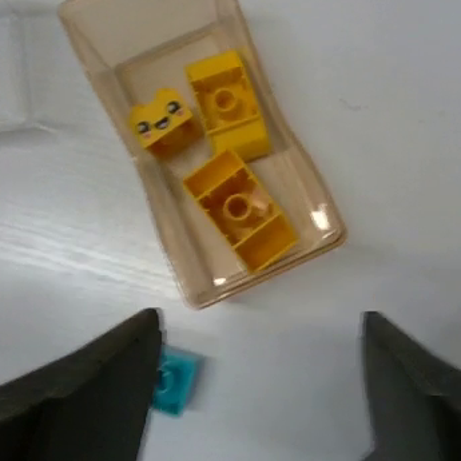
Aligning the TCP with the amber bin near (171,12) requires a shift to the left.
Seen from the camera, the amber bin lies at a depth of 29 cm.
